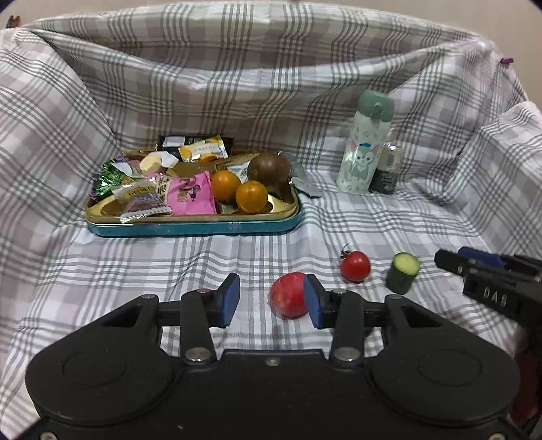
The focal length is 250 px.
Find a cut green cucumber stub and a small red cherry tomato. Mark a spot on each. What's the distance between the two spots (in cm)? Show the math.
Cut green cucumber stub: pixel (405, 269), depth: about 25.3 cm
Small red cherry tomato: pixel (355, 265), depth: about 26.6 cm
Difference across the image: about 5.8 cm
Depth difference = 26.6 - 25.3 = 1.3 cm
Straight-line distance = sqrt(difference across the image^2 + depth difference^2) = sqrt(5.8^2 + 1.3^2) = 5.9 cm
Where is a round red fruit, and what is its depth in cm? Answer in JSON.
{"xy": [288, 295], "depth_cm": 22.0}
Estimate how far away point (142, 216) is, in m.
0.268
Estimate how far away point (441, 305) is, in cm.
25.1
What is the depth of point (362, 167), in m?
0.416
